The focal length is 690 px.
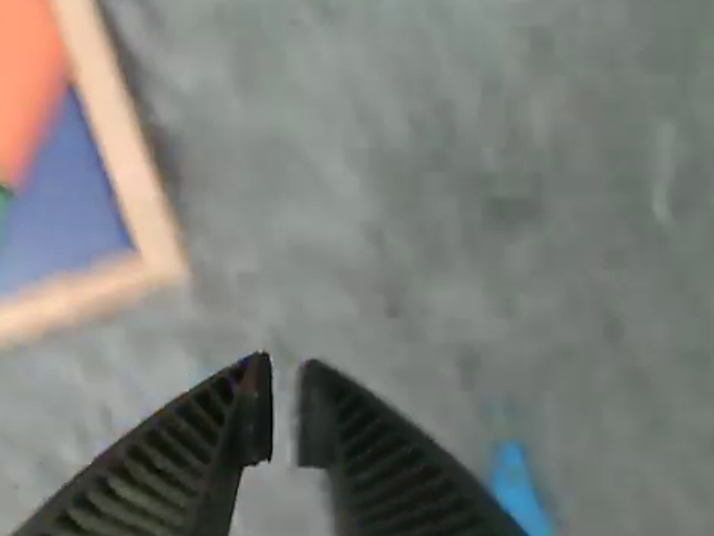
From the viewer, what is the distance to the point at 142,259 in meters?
0.174

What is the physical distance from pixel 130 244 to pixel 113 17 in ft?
0.191

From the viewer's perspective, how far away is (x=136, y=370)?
18.8 cm

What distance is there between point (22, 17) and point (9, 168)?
0.037 m

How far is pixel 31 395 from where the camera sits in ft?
0.614

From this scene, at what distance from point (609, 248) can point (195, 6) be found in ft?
0.409

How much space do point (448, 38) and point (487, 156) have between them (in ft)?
0.104

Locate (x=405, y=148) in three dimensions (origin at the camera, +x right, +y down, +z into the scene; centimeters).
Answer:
(1.3, -3.1, 18.2)

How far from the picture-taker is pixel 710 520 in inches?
7.99

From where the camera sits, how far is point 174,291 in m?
0.185

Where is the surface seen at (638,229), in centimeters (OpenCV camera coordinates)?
(7.3, -1.0, 18.8)

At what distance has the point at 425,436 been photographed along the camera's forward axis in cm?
10.8

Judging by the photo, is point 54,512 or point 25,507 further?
point 25,507

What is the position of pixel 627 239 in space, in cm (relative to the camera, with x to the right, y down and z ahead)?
(7.1, -0.7, 18.9)

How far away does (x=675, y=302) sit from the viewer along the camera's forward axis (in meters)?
0.192

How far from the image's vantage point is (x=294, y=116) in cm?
18.0

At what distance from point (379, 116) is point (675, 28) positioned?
7.7 centimetres

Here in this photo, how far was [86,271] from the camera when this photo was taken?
6.89 inches

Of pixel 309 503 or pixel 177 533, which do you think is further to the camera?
pixel 309 503

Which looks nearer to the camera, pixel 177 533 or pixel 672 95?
pixel 177 533

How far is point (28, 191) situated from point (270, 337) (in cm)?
7.3
